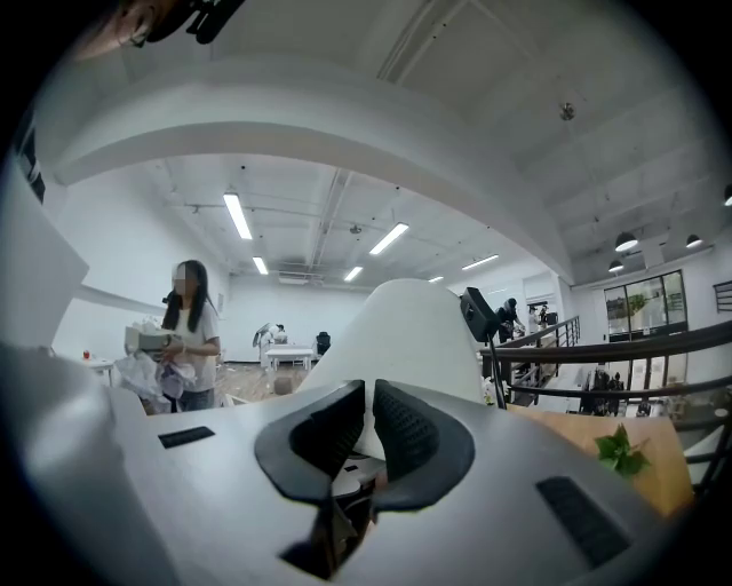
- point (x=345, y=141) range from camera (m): 0.80
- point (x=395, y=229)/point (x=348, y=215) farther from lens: point (x=348, y=215)
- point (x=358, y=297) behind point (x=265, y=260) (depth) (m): 1.45
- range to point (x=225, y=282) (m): 5.07
